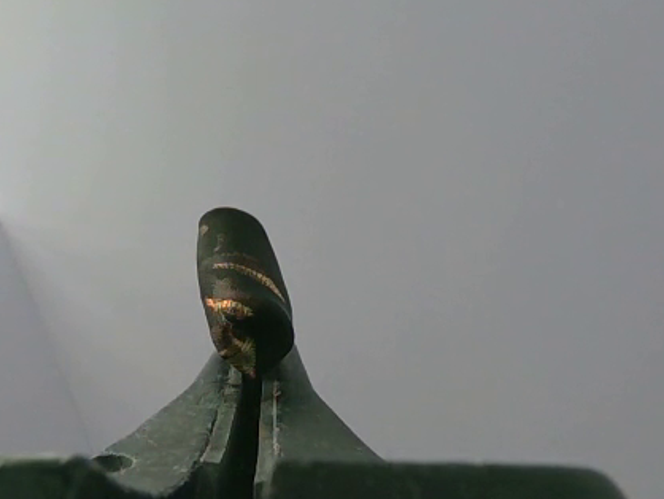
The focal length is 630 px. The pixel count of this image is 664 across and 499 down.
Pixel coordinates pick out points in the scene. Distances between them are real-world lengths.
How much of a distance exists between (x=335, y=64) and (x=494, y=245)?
20.4 cm

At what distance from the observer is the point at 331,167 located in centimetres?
57.5

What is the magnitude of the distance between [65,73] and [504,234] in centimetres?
51.2

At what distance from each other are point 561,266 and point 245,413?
0.454m

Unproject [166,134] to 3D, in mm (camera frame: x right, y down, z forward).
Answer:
(-176, -122, 653)

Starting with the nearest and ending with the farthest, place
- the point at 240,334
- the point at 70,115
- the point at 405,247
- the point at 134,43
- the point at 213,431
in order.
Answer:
the point at 213,431, the point at 240,334, the point at 405,247, the point at 134,43, the point at 70,115

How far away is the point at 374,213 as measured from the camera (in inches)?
22.40

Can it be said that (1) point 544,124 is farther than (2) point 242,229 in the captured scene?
Yes

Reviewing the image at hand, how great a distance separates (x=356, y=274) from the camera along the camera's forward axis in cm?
59.6

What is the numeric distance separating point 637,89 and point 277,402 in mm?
433

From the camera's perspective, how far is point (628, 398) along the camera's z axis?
0.514 meters

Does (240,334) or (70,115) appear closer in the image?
(240,334)

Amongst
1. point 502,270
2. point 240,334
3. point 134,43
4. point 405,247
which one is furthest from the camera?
point 134,43

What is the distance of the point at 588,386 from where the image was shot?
1.729 ft

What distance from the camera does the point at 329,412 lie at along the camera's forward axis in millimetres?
95

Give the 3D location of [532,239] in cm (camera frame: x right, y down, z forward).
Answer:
(15.9, -0.8, 51.1)

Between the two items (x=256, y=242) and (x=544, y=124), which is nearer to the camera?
(x=256, y=242)

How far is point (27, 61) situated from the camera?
2.355 feet

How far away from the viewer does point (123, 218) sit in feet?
2.366

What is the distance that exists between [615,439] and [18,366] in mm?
760

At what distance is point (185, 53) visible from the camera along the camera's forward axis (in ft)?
2.007

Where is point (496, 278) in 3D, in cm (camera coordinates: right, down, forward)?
(13.7, 2.5, 53.5)

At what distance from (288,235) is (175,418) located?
0.532 metres
